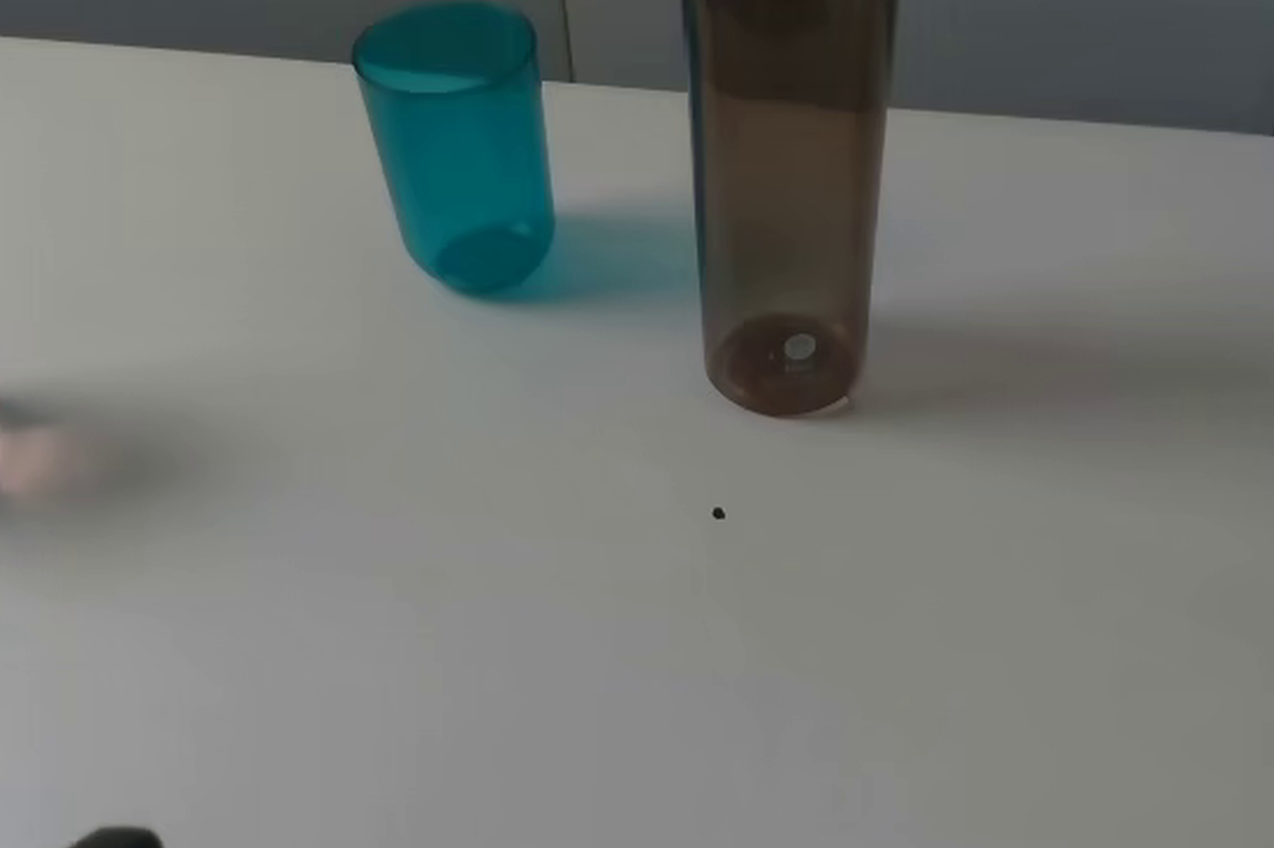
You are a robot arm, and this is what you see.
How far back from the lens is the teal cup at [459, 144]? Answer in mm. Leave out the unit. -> 537
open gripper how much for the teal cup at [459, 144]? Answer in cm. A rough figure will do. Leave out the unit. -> 6
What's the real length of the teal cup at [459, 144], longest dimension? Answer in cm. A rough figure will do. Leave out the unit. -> 11
